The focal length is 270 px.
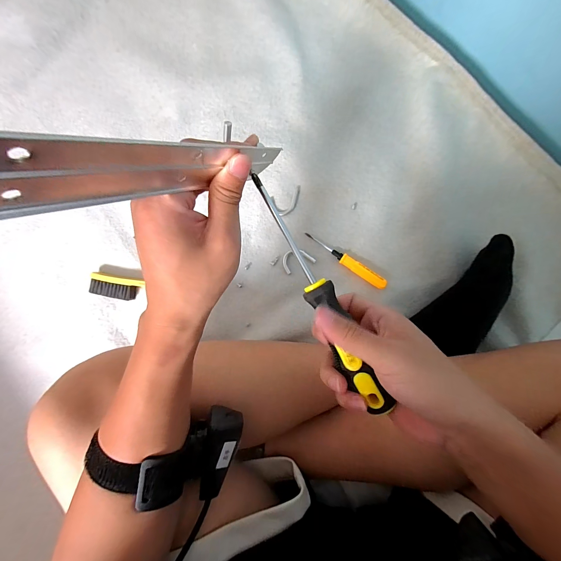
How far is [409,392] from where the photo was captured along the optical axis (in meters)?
0.162

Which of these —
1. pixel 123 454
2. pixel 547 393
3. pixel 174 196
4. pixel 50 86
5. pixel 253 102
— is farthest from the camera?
pixel 50 86

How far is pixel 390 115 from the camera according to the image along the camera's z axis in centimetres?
36.6

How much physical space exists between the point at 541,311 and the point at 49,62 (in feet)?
2.631

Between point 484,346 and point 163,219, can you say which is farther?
point 484,346

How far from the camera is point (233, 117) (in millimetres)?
401

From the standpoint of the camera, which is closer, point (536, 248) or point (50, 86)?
point (536, 248)

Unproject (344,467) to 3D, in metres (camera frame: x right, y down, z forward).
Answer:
(0.070, 0.207, 0.297)

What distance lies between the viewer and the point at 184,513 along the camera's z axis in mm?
235

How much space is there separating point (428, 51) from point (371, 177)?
0.550ft

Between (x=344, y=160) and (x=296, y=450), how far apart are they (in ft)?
1.238

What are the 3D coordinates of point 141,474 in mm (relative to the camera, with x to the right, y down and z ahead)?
(-98, 136, 189)

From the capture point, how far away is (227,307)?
1.271 feet

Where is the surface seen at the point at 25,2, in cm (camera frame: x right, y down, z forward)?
(-39.3, -42.8, 41.4)

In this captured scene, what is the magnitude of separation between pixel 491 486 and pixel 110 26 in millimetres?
728

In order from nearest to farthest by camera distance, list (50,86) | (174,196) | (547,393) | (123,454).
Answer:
(174,196), (123,454), (547,393), (50,86)

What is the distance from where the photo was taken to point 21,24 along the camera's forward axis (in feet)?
1.372

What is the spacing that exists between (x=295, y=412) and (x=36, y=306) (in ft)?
1.372

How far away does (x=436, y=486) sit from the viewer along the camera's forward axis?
0.822ft

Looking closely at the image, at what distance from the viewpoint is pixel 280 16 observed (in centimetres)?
38.4

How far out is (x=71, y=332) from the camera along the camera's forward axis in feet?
1.336

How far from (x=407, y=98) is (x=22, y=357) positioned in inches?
26.33

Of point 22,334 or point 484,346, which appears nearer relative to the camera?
point 484,346
